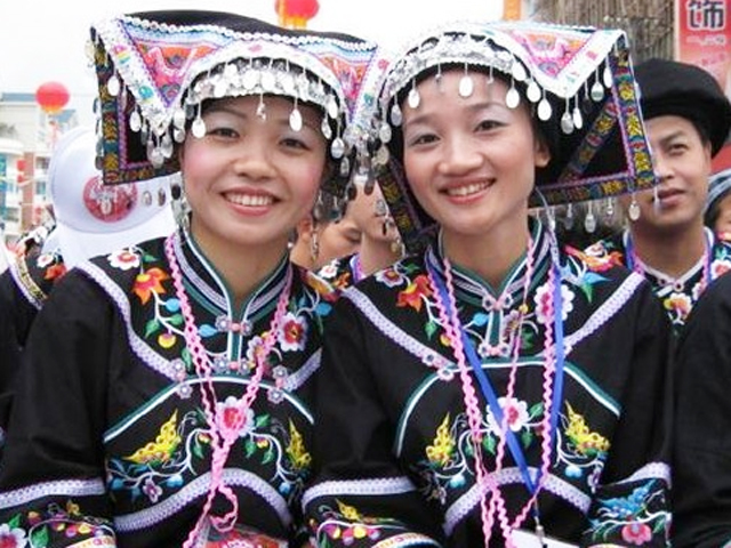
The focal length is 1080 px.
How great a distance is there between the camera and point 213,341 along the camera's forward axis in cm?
238

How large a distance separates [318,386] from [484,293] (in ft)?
1.40

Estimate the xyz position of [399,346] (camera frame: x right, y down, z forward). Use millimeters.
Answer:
(74, 159, 2354)

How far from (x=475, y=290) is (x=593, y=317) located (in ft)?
0.87

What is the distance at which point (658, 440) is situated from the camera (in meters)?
2.26

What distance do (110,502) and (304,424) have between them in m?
0.45

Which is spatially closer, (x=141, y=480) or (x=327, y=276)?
(x=141, y=480)

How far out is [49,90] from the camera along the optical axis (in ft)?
49.2

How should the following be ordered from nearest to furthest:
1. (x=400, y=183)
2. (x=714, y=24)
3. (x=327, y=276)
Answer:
(x=400, y=183), (x=327, y=276), (x=714, y=24)

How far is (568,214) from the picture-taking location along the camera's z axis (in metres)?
2.72

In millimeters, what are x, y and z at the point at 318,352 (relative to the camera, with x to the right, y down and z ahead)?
(-110, 181, 2486)

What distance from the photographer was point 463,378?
228cm

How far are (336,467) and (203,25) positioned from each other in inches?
41.0

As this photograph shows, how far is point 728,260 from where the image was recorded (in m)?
3.42

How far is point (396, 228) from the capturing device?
275cm

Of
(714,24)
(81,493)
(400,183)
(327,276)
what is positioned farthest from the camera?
(714,24)

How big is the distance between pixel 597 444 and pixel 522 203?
1.83 ft

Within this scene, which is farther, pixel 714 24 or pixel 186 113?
pixel 714 24

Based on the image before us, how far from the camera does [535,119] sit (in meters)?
2.42

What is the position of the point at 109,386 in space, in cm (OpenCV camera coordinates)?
(-55, 24, 229)

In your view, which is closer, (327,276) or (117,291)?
(117,291)

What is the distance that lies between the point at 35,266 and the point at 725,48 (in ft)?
30.0

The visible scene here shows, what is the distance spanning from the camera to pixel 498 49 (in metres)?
2.32
